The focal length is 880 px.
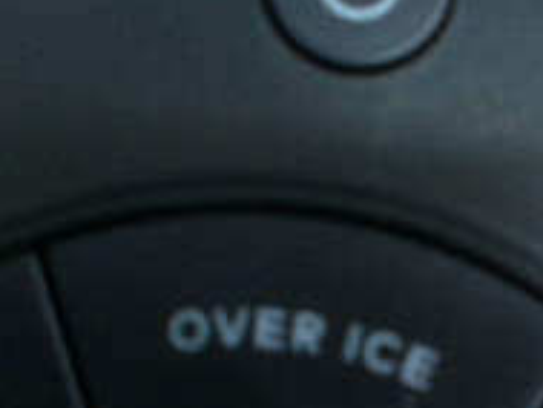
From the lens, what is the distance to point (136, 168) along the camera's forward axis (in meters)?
0.055

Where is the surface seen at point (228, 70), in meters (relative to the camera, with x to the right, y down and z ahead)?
(-0.003, -0.008, 0.055)

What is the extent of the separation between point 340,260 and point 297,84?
11 millimetres

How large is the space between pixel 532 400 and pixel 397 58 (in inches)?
0.87

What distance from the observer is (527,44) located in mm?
55

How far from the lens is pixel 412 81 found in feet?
0.180

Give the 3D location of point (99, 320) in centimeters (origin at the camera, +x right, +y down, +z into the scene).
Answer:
(-1.0, 0.7, 5.2)

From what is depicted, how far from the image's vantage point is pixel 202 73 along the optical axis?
0.055m

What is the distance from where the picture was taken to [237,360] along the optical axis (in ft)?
0.170

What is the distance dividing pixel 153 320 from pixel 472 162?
0.84 inches

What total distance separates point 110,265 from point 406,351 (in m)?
0.018

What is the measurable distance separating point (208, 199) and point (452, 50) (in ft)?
0.059

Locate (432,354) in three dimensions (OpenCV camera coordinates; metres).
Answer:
(0.009, 0.009, 0.051)

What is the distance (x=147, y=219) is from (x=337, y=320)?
13 mm

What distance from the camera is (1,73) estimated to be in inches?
2.20

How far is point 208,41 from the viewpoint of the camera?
5.6cm

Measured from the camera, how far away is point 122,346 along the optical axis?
5.2 cm

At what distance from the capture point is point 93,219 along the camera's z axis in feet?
0.177
